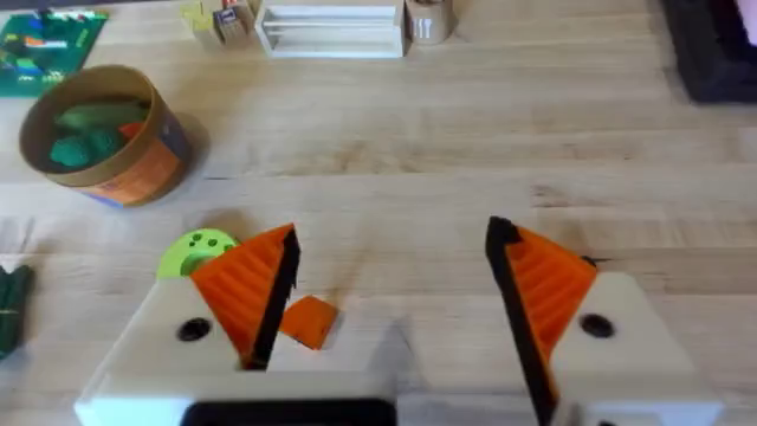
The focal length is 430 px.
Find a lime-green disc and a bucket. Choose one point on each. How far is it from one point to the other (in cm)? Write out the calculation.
Lime-green disc: pixel (199, 247), depth ≈ 44.0 cm
Bucket: pixel (141, 172), depth ≈ 44.7 cm
Offset in the image plane ≈ 10.0 cm
Depth offset = 44.7 − 44.0 = 0.7 cm
Straight-line distance = √(offset in the image plane² + depth offset²) = √(10.0² + 0.7²) = 10.0 cm
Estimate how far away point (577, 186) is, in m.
0.458
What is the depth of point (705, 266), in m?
0.414
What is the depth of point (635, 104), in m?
0.495
